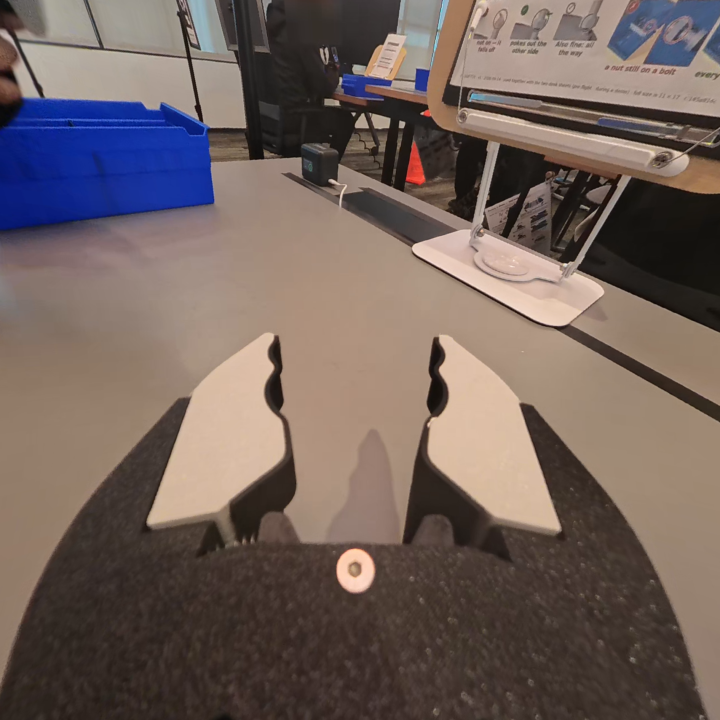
between the table at x=229, y=278 and the surface at x=4, y=661 which is further from camera
the table at x=229, y=278
between the stand at x=506, y=278 and the surface at x=220, y=42 which is further from camera
the surface at x=220, y=42
between the blue bin at x=99, y=163 and the surface at x=676, y=440 which is further from camera
the blue bin at x=99, y=163
between the surface at x=336, y=350 and the surface at x=17, y=253 which is further from camera
the surface at x=17, y=253
between the surface at x=391, y=13 and the surface at x=385, y=82 which is further from camera
the surface at x=391, y=13
Give me the direct distance from the blue bin at x=99, y=163 to the table at x=229, y=278.
about 236 millimeters
